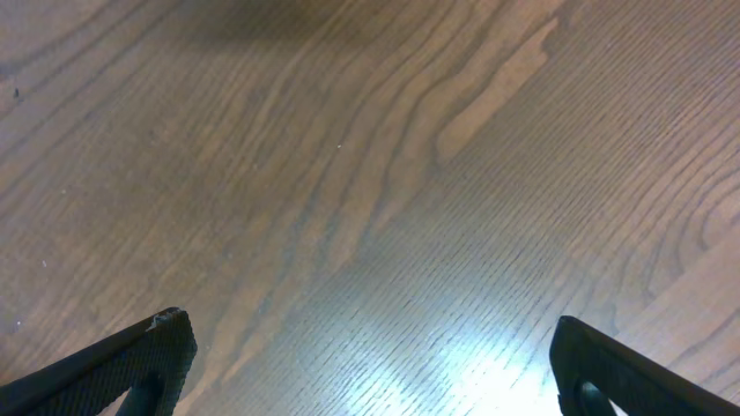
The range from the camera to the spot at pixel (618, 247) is 27.0 cm.
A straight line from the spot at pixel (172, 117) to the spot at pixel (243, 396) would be 20.7 cm long.
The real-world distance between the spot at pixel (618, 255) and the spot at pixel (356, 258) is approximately 19.0 cm.
